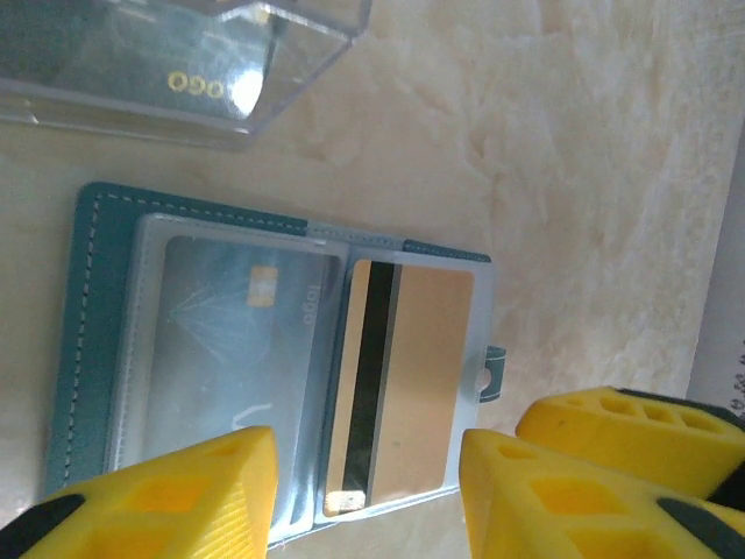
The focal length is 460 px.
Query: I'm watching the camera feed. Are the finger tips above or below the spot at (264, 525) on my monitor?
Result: above
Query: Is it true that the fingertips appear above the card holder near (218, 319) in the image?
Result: no
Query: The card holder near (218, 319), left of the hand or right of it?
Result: left
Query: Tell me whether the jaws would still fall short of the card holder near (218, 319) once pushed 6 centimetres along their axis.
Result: no
